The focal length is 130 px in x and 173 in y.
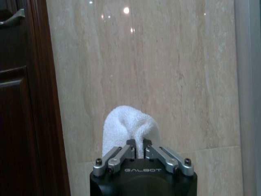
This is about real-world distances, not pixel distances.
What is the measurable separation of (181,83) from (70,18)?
348 mm

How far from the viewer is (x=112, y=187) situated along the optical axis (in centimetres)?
11.5

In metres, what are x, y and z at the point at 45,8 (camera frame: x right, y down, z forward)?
(-0.246, -0.197, 0.372)

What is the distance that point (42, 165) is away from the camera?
533 millimetres

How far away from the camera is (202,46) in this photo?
1.136 feet

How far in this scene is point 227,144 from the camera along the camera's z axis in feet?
1.153

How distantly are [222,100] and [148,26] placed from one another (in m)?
0.248

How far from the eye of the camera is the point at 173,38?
35.4 centimetres

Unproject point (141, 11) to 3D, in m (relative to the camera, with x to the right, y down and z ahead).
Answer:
(0.026, -0.182, 0.359)

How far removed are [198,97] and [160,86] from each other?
103mm

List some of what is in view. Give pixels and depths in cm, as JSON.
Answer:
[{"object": "towel", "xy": [129, 128], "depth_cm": 20.8}]

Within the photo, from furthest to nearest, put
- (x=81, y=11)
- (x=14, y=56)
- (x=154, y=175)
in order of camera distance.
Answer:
(x=14, y=56) → (x=81, y=11) → (x=154, y=175)

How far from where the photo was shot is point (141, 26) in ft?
1.184

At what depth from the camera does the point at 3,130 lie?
0.543m

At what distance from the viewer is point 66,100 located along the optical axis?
398mm

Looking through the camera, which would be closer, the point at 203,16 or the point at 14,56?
the point at 203,16

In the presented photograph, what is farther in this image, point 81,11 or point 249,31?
point 81,11

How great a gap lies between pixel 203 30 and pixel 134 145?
30.5 centimetres
